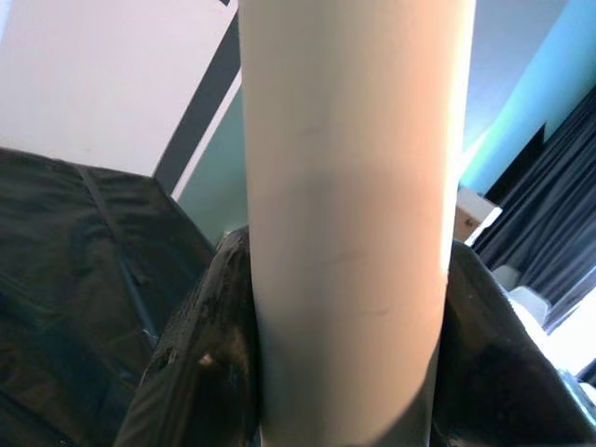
Where along the depth axis is the spot at pixel [435, 345], counting from the camera?
~62 millimetres
Using depth, how far is the spot at pixel [199, 179] from the spot at pixel [254, 265]?
~841 millimetres
Estimate the camera's range to the spot at pixel [199, 179].
~868 millimetres
What's the length of the vector from the spot at pixel [447, 280] to the spot at pixel [437, 329]?
~8 millimetres
Compute the depth difference, the spot at pixel [55, 407] minus the spot at pixel [447, 280].
~219 millimetres
Estimate the distance between the camera and the spot at pixel [442, 304].
~62 millimetres
